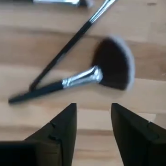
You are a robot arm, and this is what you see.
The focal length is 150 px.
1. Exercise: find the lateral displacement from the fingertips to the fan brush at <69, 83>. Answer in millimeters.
24 millimeters left
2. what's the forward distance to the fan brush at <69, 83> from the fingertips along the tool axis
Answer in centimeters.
approximately 6.4 centimeters
